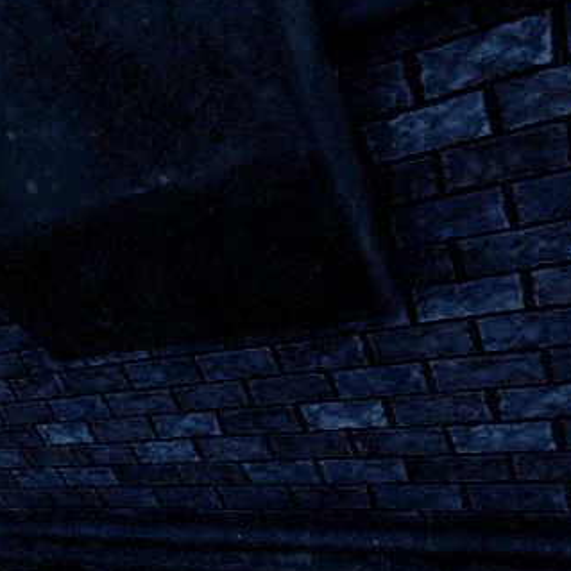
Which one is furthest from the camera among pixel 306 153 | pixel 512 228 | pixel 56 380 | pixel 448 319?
pixel 56 380

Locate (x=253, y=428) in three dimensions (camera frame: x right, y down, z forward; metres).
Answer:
(-0.16, 0.63, 2.55)

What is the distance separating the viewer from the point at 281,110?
4.29 ft

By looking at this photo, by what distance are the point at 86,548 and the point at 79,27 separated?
10.8 ft

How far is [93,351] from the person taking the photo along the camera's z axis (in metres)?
2.16

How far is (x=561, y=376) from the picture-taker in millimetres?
2071

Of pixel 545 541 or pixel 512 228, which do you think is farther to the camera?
pixel 545 541

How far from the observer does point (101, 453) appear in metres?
2.91

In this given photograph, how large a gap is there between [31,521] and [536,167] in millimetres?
3294

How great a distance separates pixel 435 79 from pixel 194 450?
6.31ft

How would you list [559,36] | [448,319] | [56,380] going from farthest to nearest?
[56,380]
[448,319]
[559,36]

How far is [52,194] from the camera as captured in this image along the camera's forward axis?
1573mm

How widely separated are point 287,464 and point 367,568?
2.54 ft

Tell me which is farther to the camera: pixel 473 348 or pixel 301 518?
pixel 301 518

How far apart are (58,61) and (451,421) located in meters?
1.84

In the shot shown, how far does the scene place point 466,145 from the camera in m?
1.77

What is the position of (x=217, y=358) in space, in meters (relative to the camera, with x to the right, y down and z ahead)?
(-0.30, 0.31, 2.41)

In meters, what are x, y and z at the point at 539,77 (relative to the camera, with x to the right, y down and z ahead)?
(0.68, -0.57, 1.64)

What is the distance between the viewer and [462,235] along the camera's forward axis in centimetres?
191

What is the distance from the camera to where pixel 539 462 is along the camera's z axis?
2265mm

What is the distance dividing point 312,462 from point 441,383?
0.71m

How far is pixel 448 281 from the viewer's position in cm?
200
